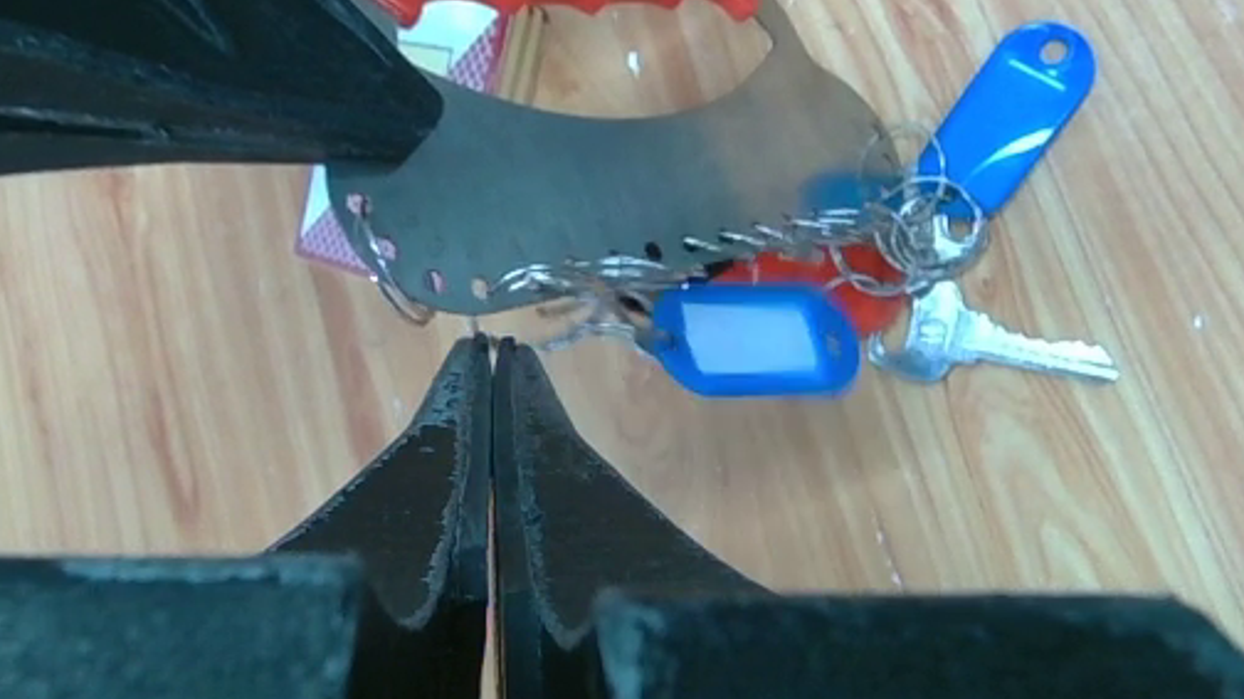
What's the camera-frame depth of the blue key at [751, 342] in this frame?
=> The z-distance from the camera to the blue key at [751, 342] is 16.9 cm.
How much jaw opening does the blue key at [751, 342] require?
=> The physical width of the blue key at [751, 342] comes out to 1.7 cm.
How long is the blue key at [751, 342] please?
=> In real life, the blue key at [751, 342] is about 3.5 cm long.
